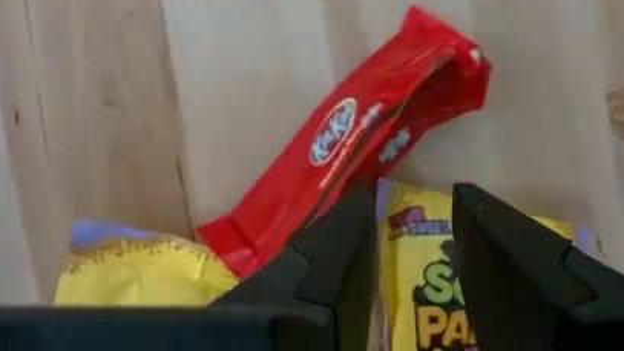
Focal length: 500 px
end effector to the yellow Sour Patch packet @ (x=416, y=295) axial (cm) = 1.3
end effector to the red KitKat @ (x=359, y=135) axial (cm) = 1.8
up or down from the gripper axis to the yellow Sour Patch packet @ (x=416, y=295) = down
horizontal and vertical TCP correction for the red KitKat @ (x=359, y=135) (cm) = left 1.3, up 0.9
